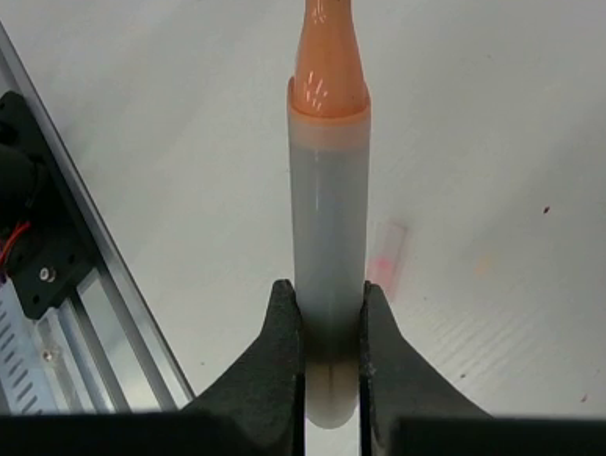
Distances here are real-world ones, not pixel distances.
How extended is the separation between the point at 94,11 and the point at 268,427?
1.625 ft

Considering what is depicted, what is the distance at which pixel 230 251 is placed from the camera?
0.36 meters

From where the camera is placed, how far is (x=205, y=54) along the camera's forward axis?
0.41 metres

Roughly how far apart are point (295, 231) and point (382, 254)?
19.7 cm

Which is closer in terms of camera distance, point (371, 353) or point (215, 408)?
point (215, 408)

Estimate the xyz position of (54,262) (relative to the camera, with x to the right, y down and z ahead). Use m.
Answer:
(-0.169, 0.023, 0.427)

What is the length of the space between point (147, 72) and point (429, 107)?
0.22m

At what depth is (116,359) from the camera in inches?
15.37

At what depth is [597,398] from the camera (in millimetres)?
241

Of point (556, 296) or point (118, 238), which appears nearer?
point (556, 296)

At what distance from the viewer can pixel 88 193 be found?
44.7cm

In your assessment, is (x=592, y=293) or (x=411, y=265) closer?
(x=592, y=293)

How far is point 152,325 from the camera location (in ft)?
1.25

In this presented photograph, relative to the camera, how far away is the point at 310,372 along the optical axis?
0.312ft

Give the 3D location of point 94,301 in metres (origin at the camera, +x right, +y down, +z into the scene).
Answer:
(-0.137, 0.048, 0.413)

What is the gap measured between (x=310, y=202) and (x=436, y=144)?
21.3 centimetres

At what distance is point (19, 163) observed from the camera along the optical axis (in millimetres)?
444

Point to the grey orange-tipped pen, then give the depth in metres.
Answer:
(331,199), 0.106 metres
